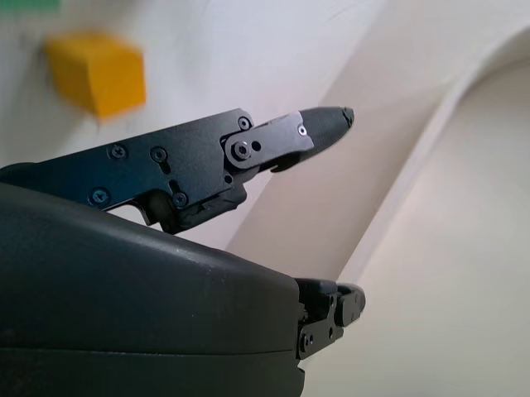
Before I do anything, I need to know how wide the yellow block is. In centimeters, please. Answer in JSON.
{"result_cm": 7.0}
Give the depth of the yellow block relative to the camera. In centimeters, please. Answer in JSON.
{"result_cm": 22.4}
